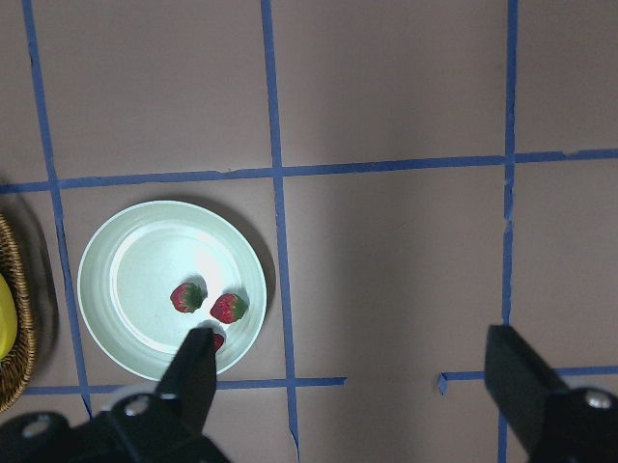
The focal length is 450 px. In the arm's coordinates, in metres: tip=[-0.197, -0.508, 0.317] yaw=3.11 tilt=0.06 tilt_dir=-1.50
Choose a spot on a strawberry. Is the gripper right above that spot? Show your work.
Strawberry: pixel (228, 309)
Where the gripper would land: (336, 223)
Error right in the picture ≈ -0.112 m
Error up in the picture ≈ -0.084 m
Picture right, in the arm's axes = (cos(yaw), sin(yaw)) = (cos(3.11), sin(3.11)) = (-1.000, 0.032)
Picture up, in the arm's axes = (-sin(yaw), cos(yaw)) = (-0.032, -1.000)
Move = error right × picture right + error up × picture up = -0.112 × (-1.000, 0.032) + (-0.084) × (-0.032, -1.000) = (0.115, 0.080) m
Target = tip + move = (-0.197, -0.508) + (0.115, 0.080) = (-0.082, -0.428) m
Length of the move = √(0.115² + 0.080²) = 0.140 m
Lined up (within 0.02 m)? 0.140 ≥ 0.02, so no
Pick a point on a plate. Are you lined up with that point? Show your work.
Plate: pixel (155, 246)
Where the gripper would land: (336, 223)
Error right in the picture ≈ -0.191 m
Error up in the picture ≈ -0.021 m
Picture right, in the arm's axes = (cos(yaw), sin(yaw)) = (cos(3.11), sin(3.11)) = (-1.000, 0.032)
Picture up, in the arm's axes = (-sin(yaw), cos(yaw)) = (-0.032, -1.000)
Move = error right × picture right + error up × picture up = -0.191 × (-1.000, 0.032) + (-0.021) × (-0.032, -1.000) = (0.192, 0.015) m
Target = tip + move = (-0.197, -0.508) + (0.192, 0.015) = (-0.005, -0.493) m
Length of the move = √(0.192² + 0.015²) = 0.193 m
Lined up (within 0.02 m)? 0.193 ≥ 0.02, so no
